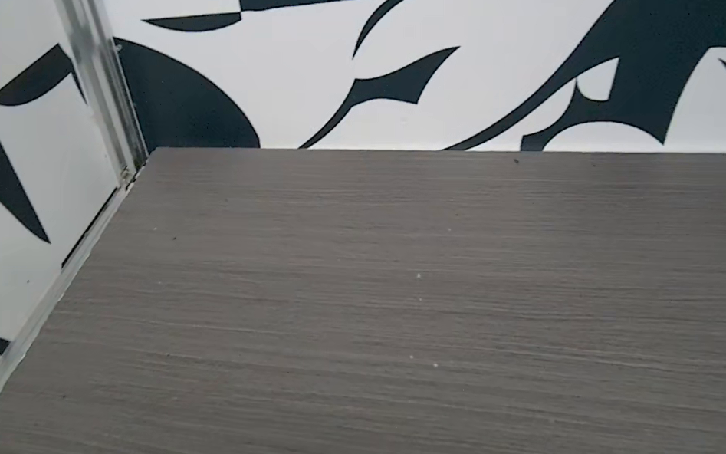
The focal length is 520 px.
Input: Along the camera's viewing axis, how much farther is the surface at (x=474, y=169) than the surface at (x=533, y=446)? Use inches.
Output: 7.5
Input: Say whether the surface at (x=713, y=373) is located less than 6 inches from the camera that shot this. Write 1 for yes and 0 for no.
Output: 0
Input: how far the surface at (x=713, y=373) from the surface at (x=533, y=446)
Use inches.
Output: 4.5
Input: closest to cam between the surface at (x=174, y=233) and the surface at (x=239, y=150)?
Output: surface at (x=174, y=233)
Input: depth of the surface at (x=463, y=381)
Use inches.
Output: 12.7
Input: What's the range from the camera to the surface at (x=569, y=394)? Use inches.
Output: 12.5
